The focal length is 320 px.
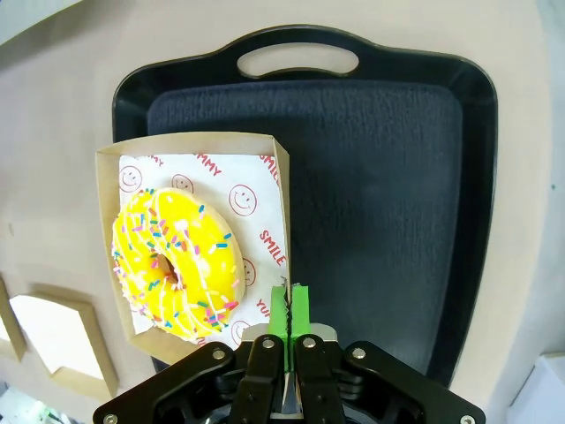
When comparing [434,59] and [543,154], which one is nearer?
[434,59]

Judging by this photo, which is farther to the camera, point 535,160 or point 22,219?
point 22,219

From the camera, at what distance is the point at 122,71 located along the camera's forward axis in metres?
0.235

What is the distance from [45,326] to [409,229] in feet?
1.401

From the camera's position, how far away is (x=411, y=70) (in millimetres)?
195

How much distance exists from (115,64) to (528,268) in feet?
1.378

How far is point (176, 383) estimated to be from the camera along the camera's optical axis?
0.083m

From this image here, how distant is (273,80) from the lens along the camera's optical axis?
0.220 metres

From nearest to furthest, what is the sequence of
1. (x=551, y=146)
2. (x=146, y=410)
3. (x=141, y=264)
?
(x=146, y=410), (x=141, y=264), (x=551, y=146)

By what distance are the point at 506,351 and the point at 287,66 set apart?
343 mm

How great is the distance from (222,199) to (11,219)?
0.337 metres

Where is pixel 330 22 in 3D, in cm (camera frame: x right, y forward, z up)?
(3.5, 20.7, 14.7)

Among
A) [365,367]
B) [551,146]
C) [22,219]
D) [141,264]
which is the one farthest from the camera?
[22,219]

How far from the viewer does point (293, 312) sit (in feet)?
0.421

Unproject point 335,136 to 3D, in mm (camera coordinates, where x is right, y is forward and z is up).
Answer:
(38, 225, 60)

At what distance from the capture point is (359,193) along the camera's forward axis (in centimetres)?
23.4

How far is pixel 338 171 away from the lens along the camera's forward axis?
0.232 metres

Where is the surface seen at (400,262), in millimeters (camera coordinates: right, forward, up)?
(94, 244, -35)

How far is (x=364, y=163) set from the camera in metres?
0.227

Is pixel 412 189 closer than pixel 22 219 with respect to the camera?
Yes

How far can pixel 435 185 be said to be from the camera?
224mm

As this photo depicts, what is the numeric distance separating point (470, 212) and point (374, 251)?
0.082m
